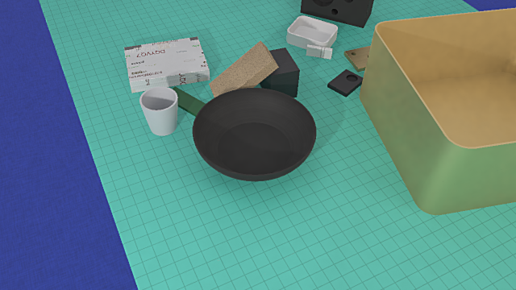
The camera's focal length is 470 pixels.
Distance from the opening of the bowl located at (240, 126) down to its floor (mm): 46 millimeters
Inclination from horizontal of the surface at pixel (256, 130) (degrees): 0°
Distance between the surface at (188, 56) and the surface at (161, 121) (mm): 193 millimeters
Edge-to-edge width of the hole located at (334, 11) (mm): 15 millimeters
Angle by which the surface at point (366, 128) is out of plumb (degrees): 90°
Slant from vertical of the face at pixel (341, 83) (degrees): 90°
